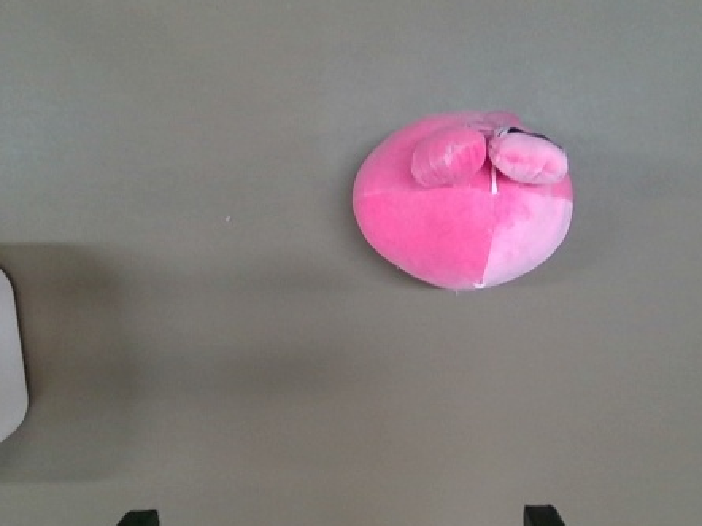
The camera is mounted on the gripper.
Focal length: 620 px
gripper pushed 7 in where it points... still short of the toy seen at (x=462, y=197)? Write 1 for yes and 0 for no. 1
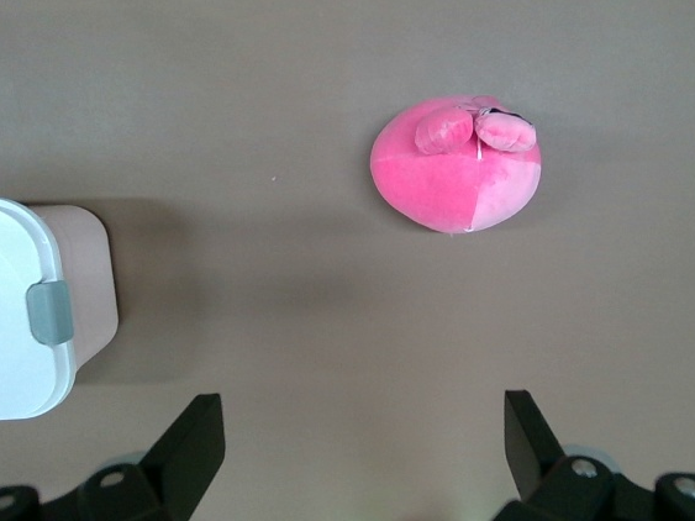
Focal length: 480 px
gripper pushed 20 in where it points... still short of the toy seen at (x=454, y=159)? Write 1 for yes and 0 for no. 0
